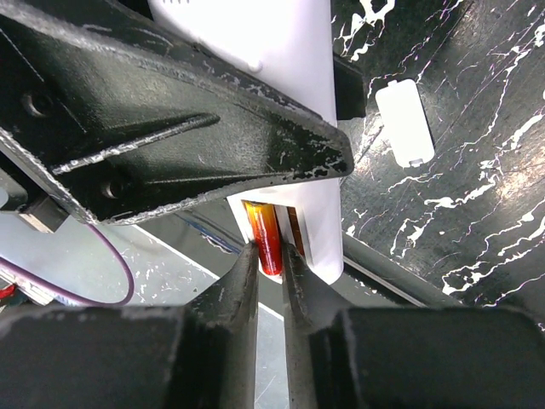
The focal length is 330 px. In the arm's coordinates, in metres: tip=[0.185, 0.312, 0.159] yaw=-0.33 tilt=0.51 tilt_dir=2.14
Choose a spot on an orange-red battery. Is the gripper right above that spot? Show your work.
Orange-red battery: pixel (261, 215)
Where the gripper would land: (271, 251)
Offset right in the picture ≈ 0.003 m
Offset up in the picture ≈ 0.028 m
Picture right, in the arm's axes = (cos(yaw), sin(yaw)) = (cos(-0.33), sin(-0.33)) = (0.946, -0.324)
Picture up, in the arm's axes = (-sin(yaw), cos(yaw)) = (0.324, 0.946)
Move = offset right × picture right + offset up × picture up = 0.003 × (0.946, -0.324) + 0.028 × (0.324, 0.946) = (0.012, 0.026) m
Target = tip + move = (0.185, 0.312) + (0.012, 0.026) = (0.197, 0.338) m
Distance to move = √(0.012² + 0.026²) = 0.029 m
Lined up (within 0.02 m)? 0.029 ≥ 0.02, so no
